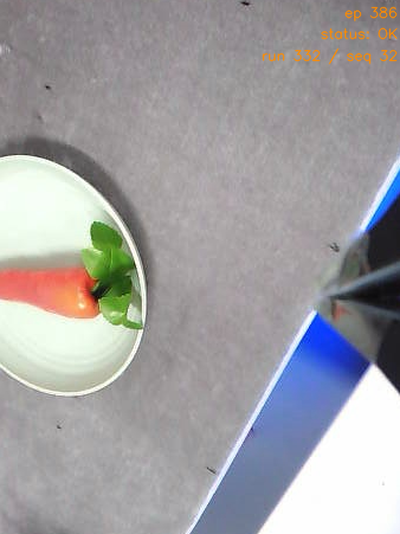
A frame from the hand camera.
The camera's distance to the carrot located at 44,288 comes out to 42 centimeters.
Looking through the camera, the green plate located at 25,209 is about 45 centimeters away.
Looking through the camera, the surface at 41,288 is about 42 centimeters away.
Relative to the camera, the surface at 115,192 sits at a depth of 41 centimeters.
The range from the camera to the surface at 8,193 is 45 centimeters.
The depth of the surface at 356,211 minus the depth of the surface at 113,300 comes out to -5 centimeters.
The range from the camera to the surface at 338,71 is 33 centimeters.
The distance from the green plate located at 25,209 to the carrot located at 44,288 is 7 centimeters.
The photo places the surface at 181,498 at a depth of 46 centimeters.
